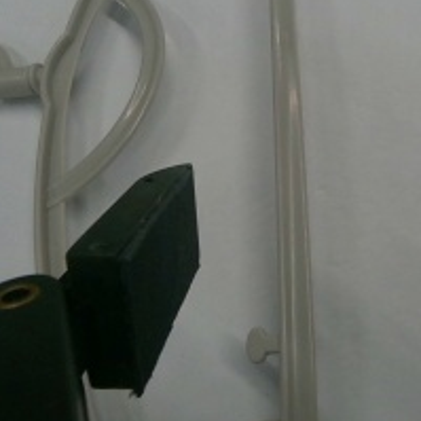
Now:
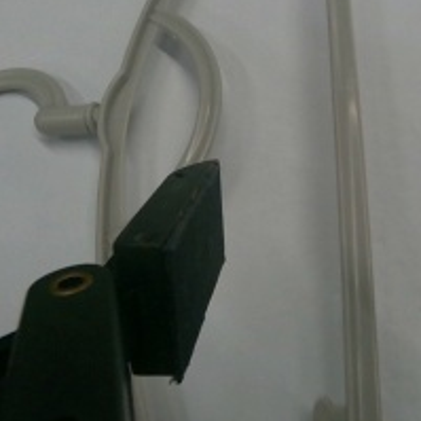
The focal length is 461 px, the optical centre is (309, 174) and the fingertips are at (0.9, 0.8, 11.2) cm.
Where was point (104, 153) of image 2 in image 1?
[46, 110]
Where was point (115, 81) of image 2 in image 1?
[59, 43]
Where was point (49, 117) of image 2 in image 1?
out of view
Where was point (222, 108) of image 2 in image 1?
[168, 70]
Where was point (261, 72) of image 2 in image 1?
[207, 37]
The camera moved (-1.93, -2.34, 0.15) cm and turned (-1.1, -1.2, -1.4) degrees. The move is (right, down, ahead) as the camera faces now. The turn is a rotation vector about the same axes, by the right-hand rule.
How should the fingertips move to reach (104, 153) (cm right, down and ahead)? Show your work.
In image 1: (46, 110)
Lens distortion: small
With the camera's turn undone = (46, 110) rotated by (1.1, 1.2, 1.4) degrees = (60, 96)
Shift in y = 96 − 153 = -57 px
Pixels from centre = 96 − 174 = -78 px
Depth = (focal length × move down − pixels from centre × move ahead) / shift = (461 × (-2.34) − (-78) × 0.15) / (-57) = (-1078.74 − (-11.7)) / (-57) = -1067.04 / (-57) = 18.7 cm
Right of the camera = (x − centre x) × depth / focal length = (104 − 309) × 18.7 / 461 = -8.3 cm
Down from the camera = (y − centre y) × depth / focal length = (153 − 174) × 18.7 / 461 = -0.9 cm
From the fingertips = (right, down, depth) − fingertips = (-8.3, -0.9, 18.7) − (0.9, 0.8, 11.2) = (-9.2, -1.7, 7.5) cm
Between the fingers? no
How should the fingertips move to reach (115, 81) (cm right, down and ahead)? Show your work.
In image 1: (59, 43)
Lens distortion: small
With the camera's turn undone = (59, 43) rotated by (1.1, 1.2, 1.4) degrees = (73, 29)
Shift in y = 29 − 81 = -52 px
Pixels from centre = 29 − 174 = -145 px
Depth = (focal length × move down − pixels from centre × move ahead) / shift = (461 × (-2.34) − (-145) × 0.15) / (-52) = (-1078.74 − (-21.75)) / (-52) = -1056.99 / (-52) = 20.3 cm
Right of the camera = (x − centre x) × depth / focal length = (115 − 309) × 20.3 / 461 = -8.5 cm
Down from the camera = (y − centre y) × depth / focal length = (81 − 174) × 20.3 / 461 = -4.1 cm
From the fingertips = (right, down, depth) − fingertips = (-8.5, -4.1, 20.3) − (0.9, 0.8, 11.2) = (-9.4, -4.9, 9.1) cm
Between the fingers? no
